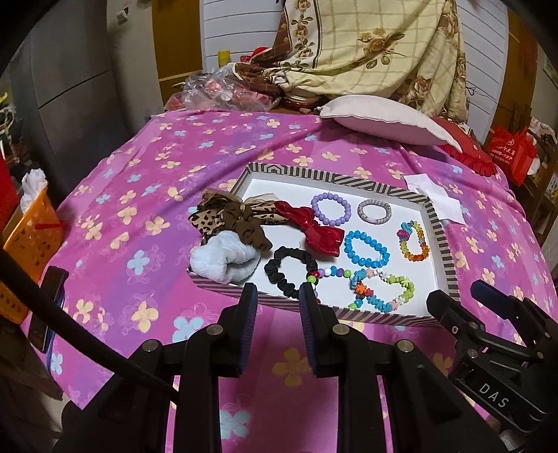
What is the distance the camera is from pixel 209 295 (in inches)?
9.38

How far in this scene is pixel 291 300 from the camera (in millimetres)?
199

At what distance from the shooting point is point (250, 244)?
23.8cm

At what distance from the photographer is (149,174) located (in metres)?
0.411

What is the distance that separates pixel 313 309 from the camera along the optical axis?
0.303ft

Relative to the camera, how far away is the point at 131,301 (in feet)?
0.730

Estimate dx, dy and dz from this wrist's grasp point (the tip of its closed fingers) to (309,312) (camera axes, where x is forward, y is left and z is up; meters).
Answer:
(-0.039, -0.014, 0.000)

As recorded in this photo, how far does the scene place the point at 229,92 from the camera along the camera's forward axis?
74.7cm

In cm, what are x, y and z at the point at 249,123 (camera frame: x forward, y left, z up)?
(58.9, 9.1, 33.9)

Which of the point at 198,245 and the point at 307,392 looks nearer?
the point at 307,392

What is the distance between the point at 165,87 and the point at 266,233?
134.2cm

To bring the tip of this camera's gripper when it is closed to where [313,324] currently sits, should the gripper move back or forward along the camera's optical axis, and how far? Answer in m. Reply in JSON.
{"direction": "back", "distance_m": 0.048}

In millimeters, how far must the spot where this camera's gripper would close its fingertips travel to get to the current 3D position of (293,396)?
131

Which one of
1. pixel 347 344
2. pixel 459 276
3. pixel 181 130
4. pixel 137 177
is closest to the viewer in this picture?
pixel 347 344

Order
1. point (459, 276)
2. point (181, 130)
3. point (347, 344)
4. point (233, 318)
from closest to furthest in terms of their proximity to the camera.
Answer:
point (347, 344), point (233, 318), point (459, 276), point (181, 130)

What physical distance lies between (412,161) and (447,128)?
1.390 feet

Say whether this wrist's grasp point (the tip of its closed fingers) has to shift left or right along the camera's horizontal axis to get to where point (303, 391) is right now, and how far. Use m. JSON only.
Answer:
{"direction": "right", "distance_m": 0.025}

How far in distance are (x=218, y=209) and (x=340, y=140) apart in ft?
1.302

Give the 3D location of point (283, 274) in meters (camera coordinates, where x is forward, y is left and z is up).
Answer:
(0.246, -0.005, -0.047)

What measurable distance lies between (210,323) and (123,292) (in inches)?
5.45

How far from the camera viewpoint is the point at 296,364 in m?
0.190

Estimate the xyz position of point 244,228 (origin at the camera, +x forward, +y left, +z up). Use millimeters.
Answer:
(237, 38, 7)

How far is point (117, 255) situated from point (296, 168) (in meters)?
0.327

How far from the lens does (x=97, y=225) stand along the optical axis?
28.9 cm

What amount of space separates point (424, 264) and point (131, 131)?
1889mm

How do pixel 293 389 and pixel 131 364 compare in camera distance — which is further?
pixel 293 389

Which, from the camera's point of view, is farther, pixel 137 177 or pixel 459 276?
pixel 137 177
